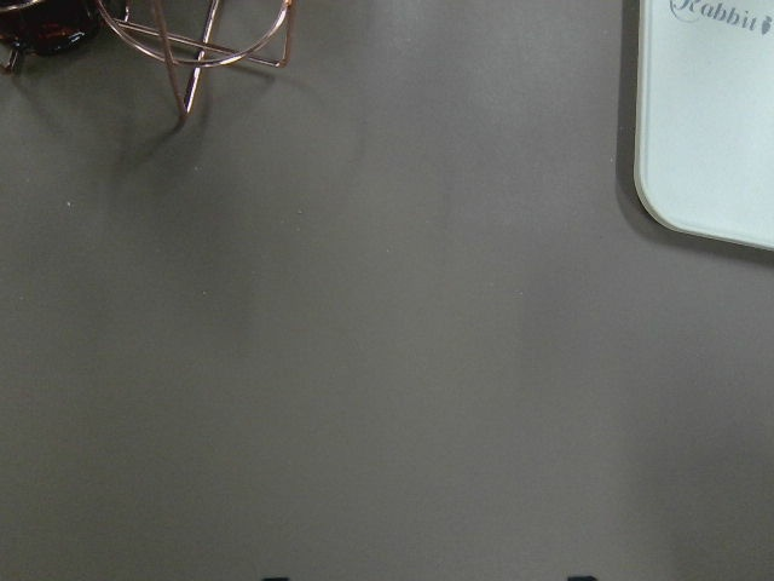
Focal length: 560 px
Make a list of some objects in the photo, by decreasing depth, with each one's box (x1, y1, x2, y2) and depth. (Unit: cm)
1. white cutting board: [635, 0, 774, 248], 37.1 cm
2. copper wire rack: [1, 0, 295, 123], 30.5 cm
3. dark brown glass cup: [0, 0, 99, 56], 26.5 cm

